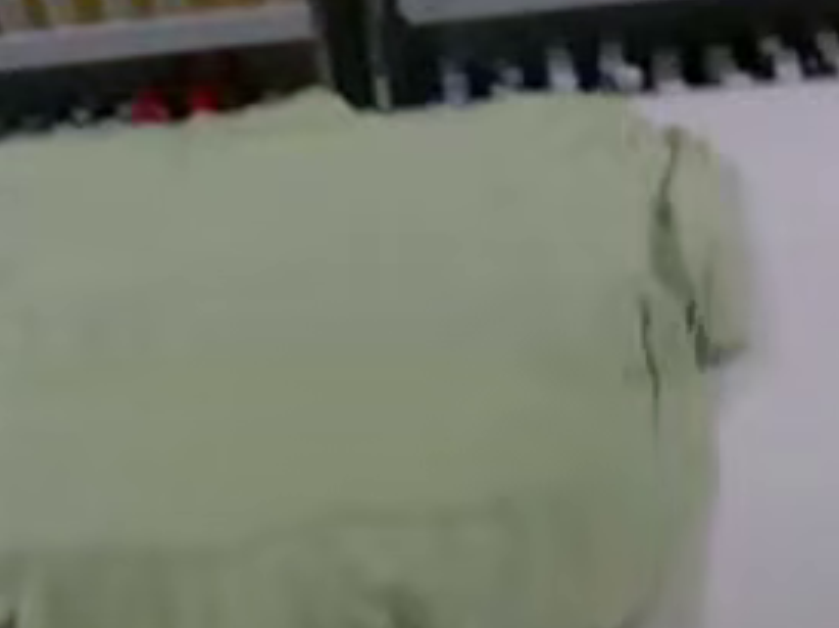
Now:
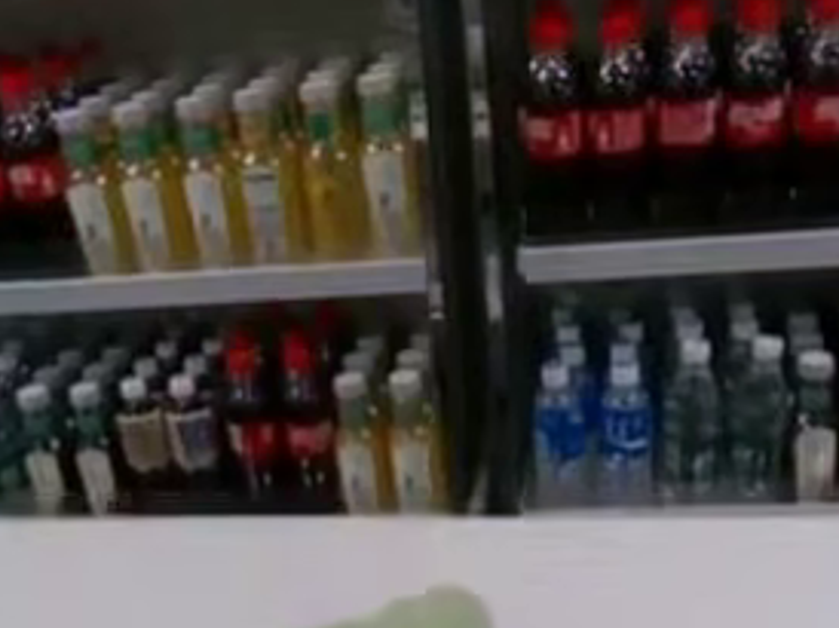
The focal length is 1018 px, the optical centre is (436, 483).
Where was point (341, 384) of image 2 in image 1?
hidden
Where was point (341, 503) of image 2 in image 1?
hidden
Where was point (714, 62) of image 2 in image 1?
out of view
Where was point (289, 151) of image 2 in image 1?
out of view
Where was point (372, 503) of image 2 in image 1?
hidden
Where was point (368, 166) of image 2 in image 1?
out of view
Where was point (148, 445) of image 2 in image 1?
hidden
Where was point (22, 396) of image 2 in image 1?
out of view
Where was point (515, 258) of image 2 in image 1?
out of view
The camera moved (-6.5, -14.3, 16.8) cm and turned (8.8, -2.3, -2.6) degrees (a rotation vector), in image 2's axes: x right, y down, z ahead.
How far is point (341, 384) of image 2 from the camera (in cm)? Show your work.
Same point in image 1: hidden, so can't triangulate
Estimated depth ~ 125.5 cm
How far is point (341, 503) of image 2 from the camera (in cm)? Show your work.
Same point in image 1: hidden, so can't triangulate
Estimated depth ~ 131.6 cm
